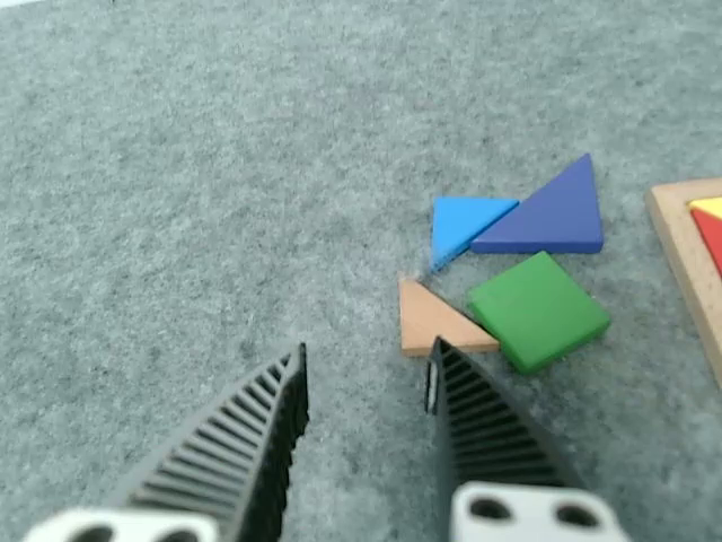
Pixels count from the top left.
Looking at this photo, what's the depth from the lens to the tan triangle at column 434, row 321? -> 177 millimetres.
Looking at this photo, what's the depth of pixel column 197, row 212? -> 207 millimetres.
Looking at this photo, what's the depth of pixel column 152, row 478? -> 81 millimetres.
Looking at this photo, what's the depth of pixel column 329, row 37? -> 264 millimetres.
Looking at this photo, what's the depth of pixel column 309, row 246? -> 198 millimetres.
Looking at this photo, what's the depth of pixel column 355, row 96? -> 241 millimetres.
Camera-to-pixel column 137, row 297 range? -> 191 millimetres.
